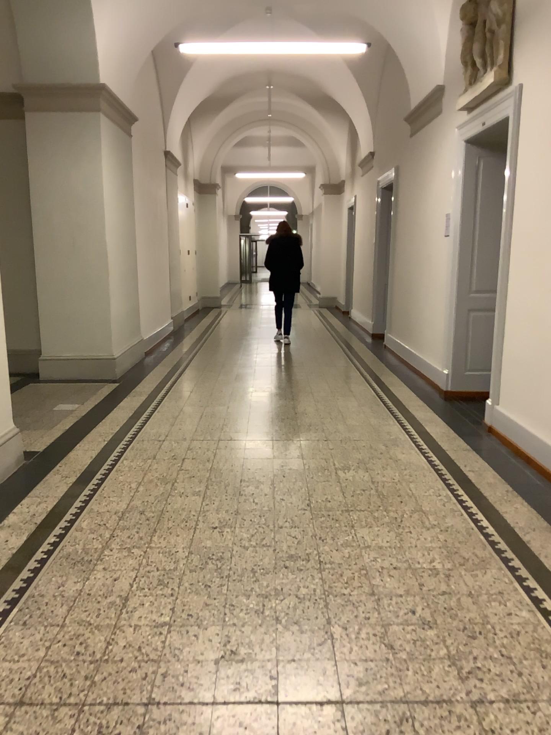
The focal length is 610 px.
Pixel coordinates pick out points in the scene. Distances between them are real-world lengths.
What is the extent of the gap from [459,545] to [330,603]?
805 mm

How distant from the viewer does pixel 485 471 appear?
3812 mm

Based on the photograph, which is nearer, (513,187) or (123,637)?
(123,637)

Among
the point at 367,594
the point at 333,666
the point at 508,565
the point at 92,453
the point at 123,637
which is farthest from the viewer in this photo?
the point at 92,453

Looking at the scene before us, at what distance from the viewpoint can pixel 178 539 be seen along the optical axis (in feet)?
9.57

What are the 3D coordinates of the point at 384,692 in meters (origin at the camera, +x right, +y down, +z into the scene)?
(0.35, 1.05, 1.92)

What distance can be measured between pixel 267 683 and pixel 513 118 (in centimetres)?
396

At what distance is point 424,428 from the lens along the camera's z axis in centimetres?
470

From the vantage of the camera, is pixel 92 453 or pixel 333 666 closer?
pixel 333 666

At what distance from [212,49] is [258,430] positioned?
3.04 meters

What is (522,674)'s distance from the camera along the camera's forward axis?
1.99 metres

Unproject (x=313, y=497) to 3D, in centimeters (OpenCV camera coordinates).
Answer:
(22, 77, 342)

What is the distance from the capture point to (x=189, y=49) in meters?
4.88

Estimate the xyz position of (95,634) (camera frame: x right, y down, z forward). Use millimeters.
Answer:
(-651, 997, 2199)

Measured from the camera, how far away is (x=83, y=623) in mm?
2268

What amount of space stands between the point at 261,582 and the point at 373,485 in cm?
124

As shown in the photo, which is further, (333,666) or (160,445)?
(160,445)

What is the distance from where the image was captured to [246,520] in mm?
3129

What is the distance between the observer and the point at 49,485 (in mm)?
3570

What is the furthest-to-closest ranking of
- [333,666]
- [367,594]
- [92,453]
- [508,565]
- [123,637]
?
[92,453] → [508,565] → [367,594] → [123,637] → [333,666]

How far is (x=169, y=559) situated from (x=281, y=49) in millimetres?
3950

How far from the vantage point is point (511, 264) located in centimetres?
442

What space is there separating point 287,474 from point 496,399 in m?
1.93
